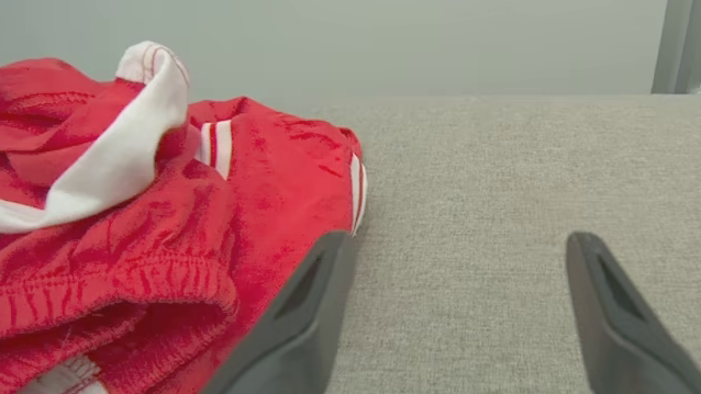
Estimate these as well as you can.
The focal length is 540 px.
Query: distance camera the spot at pixel column 217, row 92
I need it in cm. Answer in a sentence.
Result: The spot at pixel column 217, row 92 appears at a camera distance of 83.8 centimeters.
Query: How far does the spot at pixel column 185, row 241 lie from the point of view of this shot in cm? Answer in a sentence.
Result: The spot at pixel column 185, row 241 sits 19.8 centimeters from the camera.
Query: Is the spot at pixel column 694, row 120 farther from the camera than the spot at pixel column 179, row 88? (Y/N)
Result: Y
Query: distance from camera to the spot at pixel column 560, row 380 in cm? Answer in a sentence.
Result: Along the camera's viewing axis, the spot at pixel column 560, row 380 is 19.0 centimeters out.
Query: distance camera the spot at pixel column 659, row 252
I need it in cm. Answer in a sentence.
Result: In this image, the depth of the spot at pixel column 659, row 252 is roughly 23.2 centimeters.
